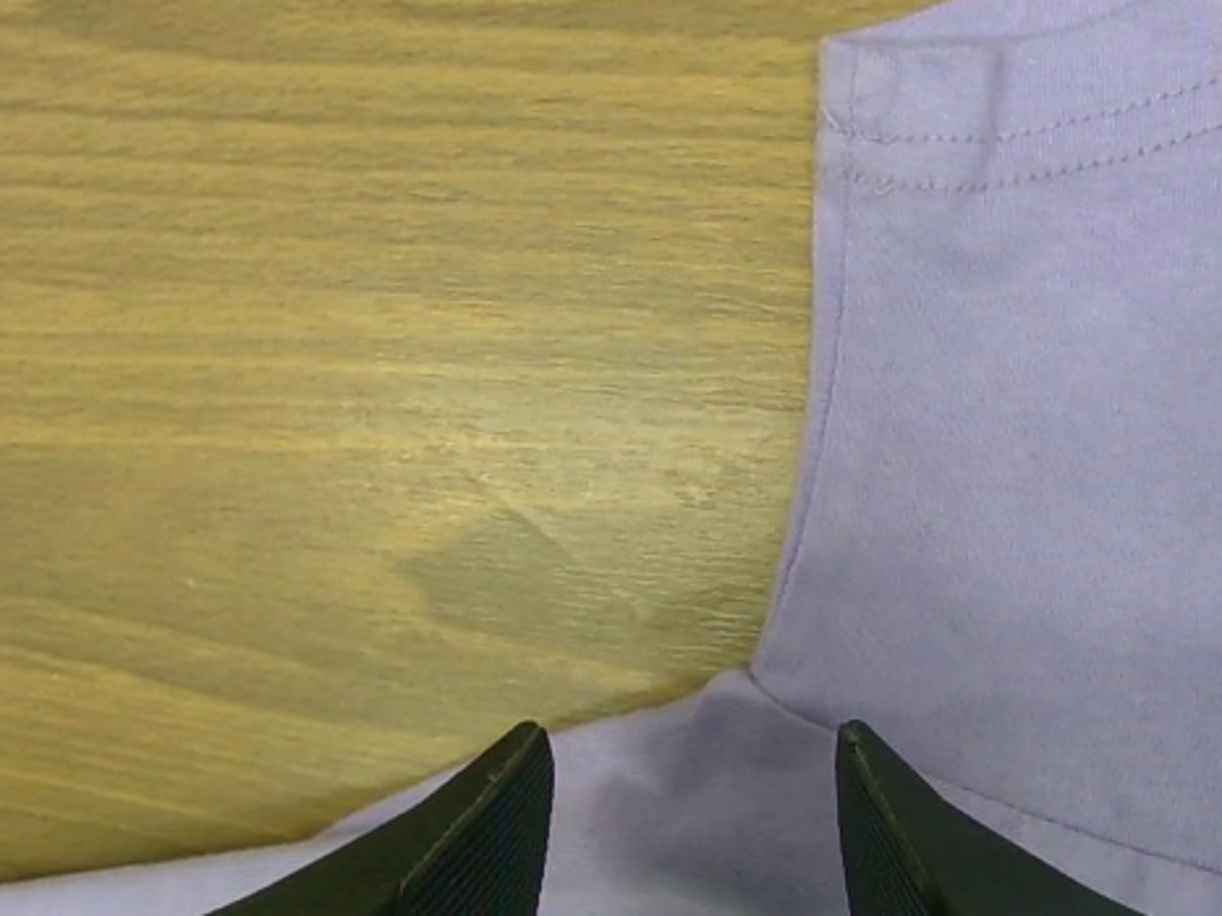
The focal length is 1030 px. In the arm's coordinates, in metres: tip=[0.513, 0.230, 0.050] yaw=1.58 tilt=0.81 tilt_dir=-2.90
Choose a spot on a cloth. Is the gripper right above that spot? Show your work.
Cloth: pixel (1173, 545)
Where the gripper would land: (734, 709)
Error right in the image ≈ 0.069 m
Error up in the image ≈ 0.028 m
Image right, in the arm's axes = (cos(yaw), sin(yaw)) = (cos(1.58), sin(1.58)) = (-0.009, 1.000)
Image up, in the arm's axes = (-sin(yaw), cos(yaw)) = (-1.000, -0.009)
Move = error right * image right + error up * image up = 0.069 * (-0.009, 1.000) + 0.028 * (-1.000, -0.009) = (-0.029, 0.069) m
Target = tip + move = (0.513, 0.230) + (-0.029, 0.069) = (0.484, 0.299) m
Length of the move = sqrt((-0.029)^2 + 0.069^2) = 0.075 m
Lined up (within 0.02 m)? 0.075 >= 0.02, so no
